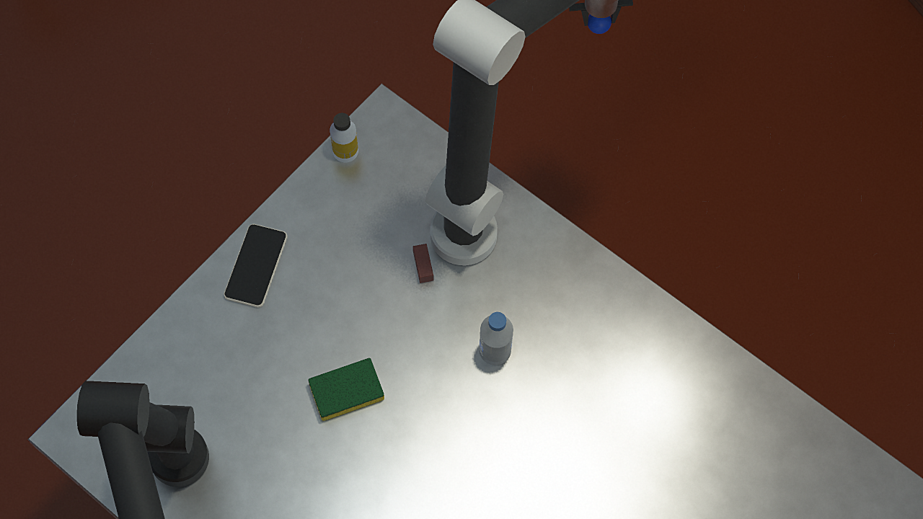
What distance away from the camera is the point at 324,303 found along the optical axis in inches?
108.59

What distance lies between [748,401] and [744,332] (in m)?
0.803

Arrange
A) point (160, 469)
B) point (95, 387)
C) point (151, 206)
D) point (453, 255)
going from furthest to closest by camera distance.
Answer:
point (151, 206), point (453, 255), point (160, 469), point (95, 387)

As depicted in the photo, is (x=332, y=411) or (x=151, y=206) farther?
(x=151, y=206)

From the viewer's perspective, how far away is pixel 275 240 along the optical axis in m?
2.800

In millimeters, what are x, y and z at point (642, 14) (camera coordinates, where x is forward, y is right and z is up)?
(3828, 447, 606)

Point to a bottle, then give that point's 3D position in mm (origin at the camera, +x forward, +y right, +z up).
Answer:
[344,138], at (2801, -211, 218)

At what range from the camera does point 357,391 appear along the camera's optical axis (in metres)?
2.663

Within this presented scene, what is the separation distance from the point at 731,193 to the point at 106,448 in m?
1.930

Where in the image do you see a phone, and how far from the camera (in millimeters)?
[255,265], 2779 millimeters

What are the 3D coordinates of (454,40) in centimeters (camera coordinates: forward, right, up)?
(223.7, -1.0, 31.5)

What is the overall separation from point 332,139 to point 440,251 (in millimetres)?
286

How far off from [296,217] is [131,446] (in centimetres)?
81.9

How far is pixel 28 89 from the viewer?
12.215ft

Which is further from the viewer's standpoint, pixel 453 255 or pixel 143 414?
pixel 453 255

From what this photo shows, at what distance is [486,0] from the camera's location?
384.1 centimetres

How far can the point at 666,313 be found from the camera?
9.041 feet

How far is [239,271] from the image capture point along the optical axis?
9.100 ft

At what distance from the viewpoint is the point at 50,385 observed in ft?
11.178
